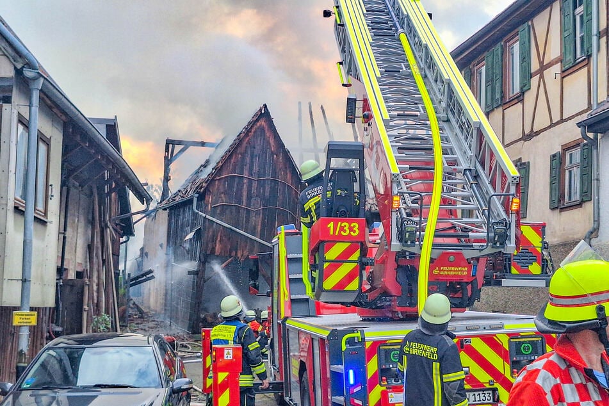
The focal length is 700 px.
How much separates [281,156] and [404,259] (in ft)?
53.7

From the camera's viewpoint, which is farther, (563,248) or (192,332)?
(192,332)

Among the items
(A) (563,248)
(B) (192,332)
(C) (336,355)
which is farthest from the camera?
(B) (192,332)

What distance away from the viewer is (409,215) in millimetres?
6441

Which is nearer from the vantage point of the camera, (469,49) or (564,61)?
(564,61)

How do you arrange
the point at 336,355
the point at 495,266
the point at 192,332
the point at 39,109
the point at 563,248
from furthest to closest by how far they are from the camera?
1. the point at 192,332
2. the point at 563,248
3. the point at 39,109
4. the point at 495,266
5. the point at 336,355

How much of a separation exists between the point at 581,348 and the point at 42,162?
33.6 feet

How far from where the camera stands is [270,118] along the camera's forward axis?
72.8ft

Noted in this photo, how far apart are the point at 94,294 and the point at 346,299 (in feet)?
31.7

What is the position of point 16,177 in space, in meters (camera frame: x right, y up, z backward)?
(-4.07, 0.37, -9.92)

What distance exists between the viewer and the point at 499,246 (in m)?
6.21

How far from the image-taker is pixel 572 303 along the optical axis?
88.9 inches

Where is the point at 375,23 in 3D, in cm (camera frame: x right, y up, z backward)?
(95, 240, -937)

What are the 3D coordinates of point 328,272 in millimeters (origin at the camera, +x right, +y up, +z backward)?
(222, -652, -6582)

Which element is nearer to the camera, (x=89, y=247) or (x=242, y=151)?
(x=89, y=247)

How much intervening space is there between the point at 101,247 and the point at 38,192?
5.89 m

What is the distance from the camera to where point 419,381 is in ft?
15.2

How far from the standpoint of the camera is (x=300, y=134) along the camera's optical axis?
112 ft

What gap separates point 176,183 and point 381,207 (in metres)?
24.5

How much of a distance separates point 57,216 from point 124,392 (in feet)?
21.6

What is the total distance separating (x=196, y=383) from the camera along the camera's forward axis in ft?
44.0

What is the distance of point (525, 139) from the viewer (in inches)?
600

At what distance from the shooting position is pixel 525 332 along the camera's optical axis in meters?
5.96
